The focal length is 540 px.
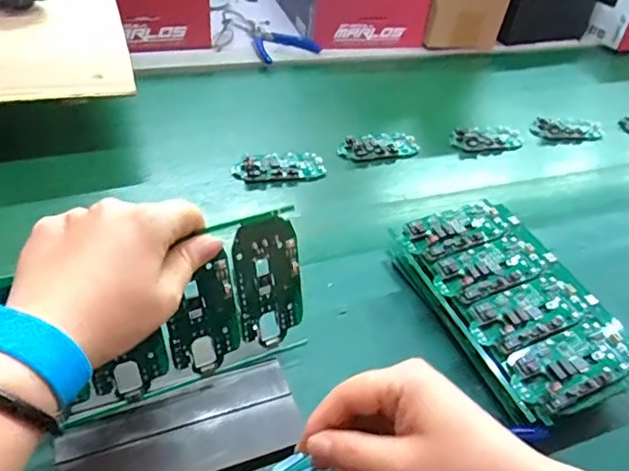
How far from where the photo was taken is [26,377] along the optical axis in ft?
0.723

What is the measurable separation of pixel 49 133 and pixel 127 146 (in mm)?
81

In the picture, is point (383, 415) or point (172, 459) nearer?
point (383, 415)

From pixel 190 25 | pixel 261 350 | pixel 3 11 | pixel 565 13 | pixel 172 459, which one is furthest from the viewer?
pixel 565 13

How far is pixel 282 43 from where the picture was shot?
79.2 centimetres

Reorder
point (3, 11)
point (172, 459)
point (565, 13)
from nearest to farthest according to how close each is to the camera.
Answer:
point (172, 459) < point (3, 11) < point (565, 13)

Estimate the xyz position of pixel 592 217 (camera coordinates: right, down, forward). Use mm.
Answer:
(303, -20, 591)

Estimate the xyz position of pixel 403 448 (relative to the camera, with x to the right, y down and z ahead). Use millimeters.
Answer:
(44, 106, 270)

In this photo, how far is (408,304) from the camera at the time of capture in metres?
0.459

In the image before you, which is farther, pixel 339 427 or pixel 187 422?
pixel 187 422

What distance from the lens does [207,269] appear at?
337 mm

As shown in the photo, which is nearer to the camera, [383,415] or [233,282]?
[383,415]

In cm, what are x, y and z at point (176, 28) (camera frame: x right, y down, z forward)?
(-18.6, -27.9, 73.3)

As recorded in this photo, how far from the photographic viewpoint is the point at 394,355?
43.3cm

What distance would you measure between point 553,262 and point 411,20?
48.6 centimetres

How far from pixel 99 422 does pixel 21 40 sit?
408mm

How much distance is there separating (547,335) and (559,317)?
0.020 m

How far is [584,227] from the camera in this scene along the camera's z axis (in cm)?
57.5

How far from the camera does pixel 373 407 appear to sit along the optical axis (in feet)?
0.949

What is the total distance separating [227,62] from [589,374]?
1.946 ft

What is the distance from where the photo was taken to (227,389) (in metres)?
0.368

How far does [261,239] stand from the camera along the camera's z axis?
1.135 ft

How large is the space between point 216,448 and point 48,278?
16.0cm
